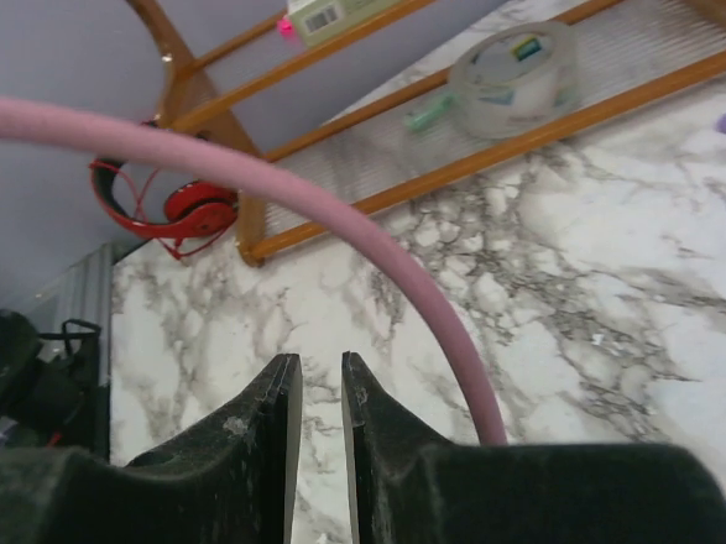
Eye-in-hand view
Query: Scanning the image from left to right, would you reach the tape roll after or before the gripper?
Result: After
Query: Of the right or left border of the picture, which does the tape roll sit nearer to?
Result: Right
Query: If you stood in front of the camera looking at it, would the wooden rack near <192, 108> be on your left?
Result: No
